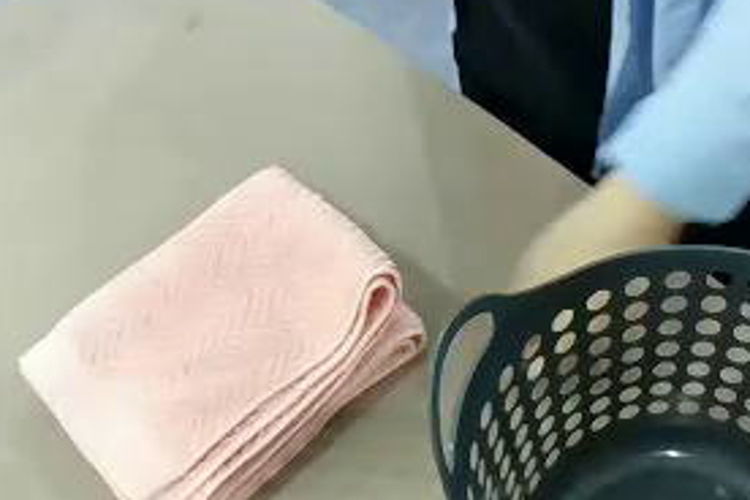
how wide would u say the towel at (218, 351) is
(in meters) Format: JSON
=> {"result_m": 0.242}
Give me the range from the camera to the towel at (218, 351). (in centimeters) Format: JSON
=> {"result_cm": 67.0}
